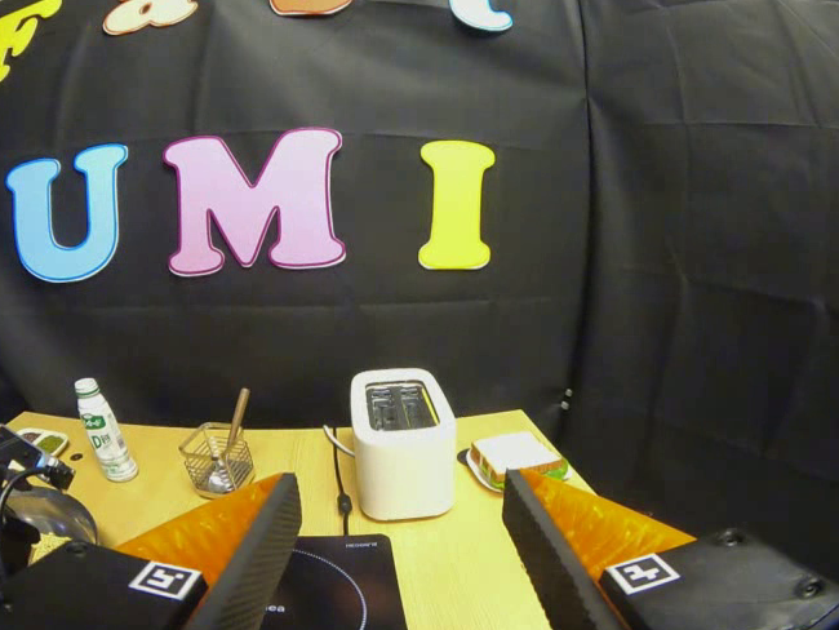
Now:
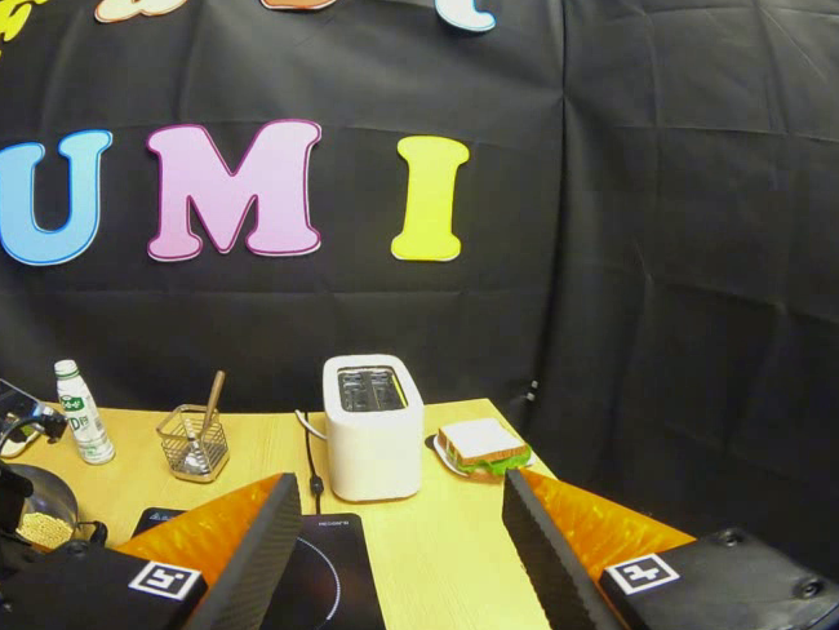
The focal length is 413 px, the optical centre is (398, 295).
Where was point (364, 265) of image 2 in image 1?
[391, 275]
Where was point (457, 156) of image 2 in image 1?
[483, 161]
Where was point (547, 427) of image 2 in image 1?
[583, 439]
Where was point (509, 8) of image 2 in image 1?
[524, 6]
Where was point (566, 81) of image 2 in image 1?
[588, 80]
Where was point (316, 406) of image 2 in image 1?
[344, 421]
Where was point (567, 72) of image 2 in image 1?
[589, 71]
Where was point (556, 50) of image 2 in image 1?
[576, 48]
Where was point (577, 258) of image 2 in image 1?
[609, 262]
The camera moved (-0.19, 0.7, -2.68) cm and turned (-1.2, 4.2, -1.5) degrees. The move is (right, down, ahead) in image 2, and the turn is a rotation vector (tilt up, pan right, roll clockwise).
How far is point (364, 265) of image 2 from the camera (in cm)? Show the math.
Same point in image 1: (391, 275)
Lens distortion: small
Corrected for the turn = (391, 275) rotated by (1.2, -4.2, 1.5) degrees = (361, 266)
Disparity in x = 361 - 364 = -3 px, too small to triangulate
Depth ≈ 93.1 cm
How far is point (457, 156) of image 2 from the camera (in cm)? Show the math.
Same point in image 1: (483, 161)
Lens distortion: too large to triangulate
Depth ≈ 95.6 cm
